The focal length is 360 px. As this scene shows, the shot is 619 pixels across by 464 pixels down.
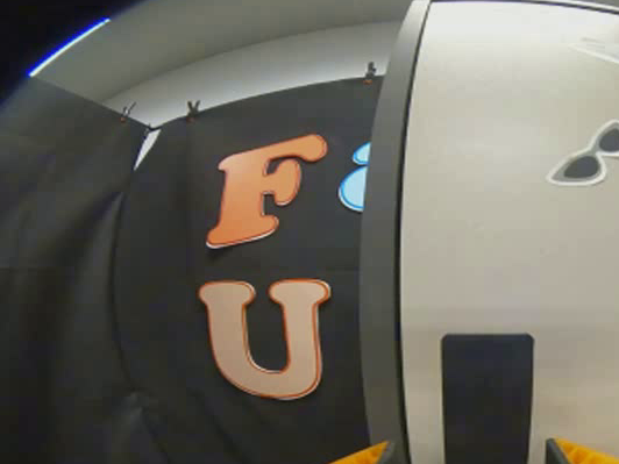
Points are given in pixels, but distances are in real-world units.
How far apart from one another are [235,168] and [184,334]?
436 millimetres

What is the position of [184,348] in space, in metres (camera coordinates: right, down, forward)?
(-0.323, 0.264, 0.747)

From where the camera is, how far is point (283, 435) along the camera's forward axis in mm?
643

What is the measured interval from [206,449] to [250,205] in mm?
653

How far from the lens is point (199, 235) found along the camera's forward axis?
80.1 cm

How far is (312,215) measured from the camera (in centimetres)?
71.9

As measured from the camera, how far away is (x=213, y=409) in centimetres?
71.0

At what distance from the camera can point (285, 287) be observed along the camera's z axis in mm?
691

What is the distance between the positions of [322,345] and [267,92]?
0.762 m

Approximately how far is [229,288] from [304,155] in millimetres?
354

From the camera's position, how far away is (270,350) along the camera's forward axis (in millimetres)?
677

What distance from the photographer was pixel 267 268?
724 millimetres

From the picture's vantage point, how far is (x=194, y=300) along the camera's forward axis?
2.518 feet

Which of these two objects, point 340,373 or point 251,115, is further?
point 251,115

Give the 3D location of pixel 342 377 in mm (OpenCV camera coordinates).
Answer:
(52, 310, 622)

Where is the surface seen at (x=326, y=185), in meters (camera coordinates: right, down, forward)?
(0.028, -0.109, 0.732)

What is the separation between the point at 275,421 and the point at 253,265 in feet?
1.218

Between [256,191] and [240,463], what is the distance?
2.310ft

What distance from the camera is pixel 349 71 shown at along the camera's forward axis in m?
0.886
